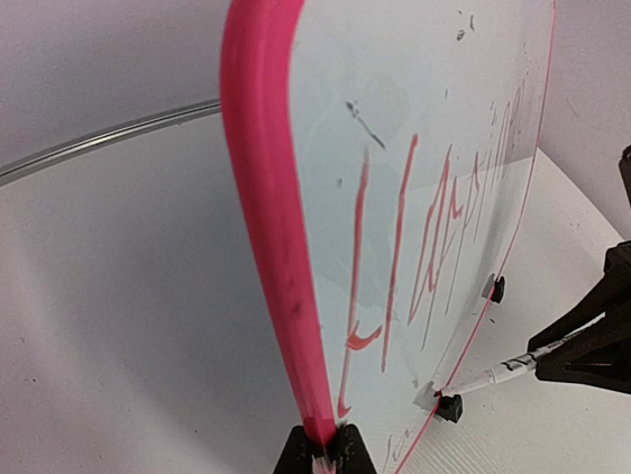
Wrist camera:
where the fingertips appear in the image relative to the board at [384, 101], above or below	below
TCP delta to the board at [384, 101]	right: 0.3 inches, then up: 3.3 inches, then back: 0.1 inches
